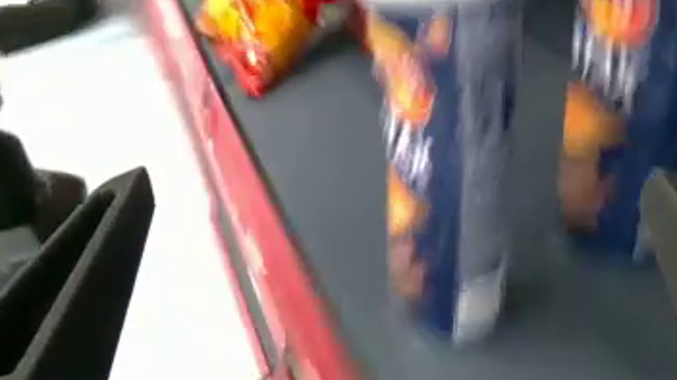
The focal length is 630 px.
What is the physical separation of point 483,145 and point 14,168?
1.485ft

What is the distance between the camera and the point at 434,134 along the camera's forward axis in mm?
288

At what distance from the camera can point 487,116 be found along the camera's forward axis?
0.282m

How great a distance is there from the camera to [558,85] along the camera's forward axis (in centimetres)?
49.8

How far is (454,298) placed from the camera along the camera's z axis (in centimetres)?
34.1

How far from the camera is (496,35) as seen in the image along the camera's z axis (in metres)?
0.260

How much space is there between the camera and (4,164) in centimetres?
56.0

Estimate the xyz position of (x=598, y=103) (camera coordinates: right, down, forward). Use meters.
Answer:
(0.133, -0.044, 0.324)

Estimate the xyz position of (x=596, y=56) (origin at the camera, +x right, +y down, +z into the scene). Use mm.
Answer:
(127, -65, 311)

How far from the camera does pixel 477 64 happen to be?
26.5cm

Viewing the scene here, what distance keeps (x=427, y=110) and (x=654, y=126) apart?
12.1cm

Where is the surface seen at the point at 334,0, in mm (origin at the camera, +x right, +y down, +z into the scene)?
(-4, -181, 614)

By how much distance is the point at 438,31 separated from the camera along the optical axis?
25.6cm

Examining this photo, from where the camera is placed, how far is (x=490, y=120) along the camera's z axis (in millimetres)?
285
